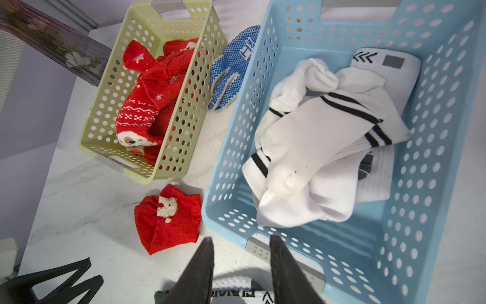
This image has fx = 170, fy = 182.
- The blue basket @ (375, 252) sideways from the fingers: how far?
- Roughly 16.1 cm to the right for the blue basket @ (375, 252).
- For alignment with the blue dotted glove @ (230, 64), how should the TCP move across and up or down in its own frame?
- To center the blue dotted glove @ (230, 64) on the tool axis, the gripper moves 2.1 cm to the left and 7.6 cm up.
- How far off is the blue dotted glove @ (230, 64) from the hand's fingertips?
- 30.3 cm.
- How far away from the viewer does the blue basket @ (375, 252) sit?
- Somewhere near 20.4 cm.
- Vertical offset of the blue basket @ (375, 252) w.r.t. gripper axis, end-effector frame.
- Estimate: 10.7 cm down.
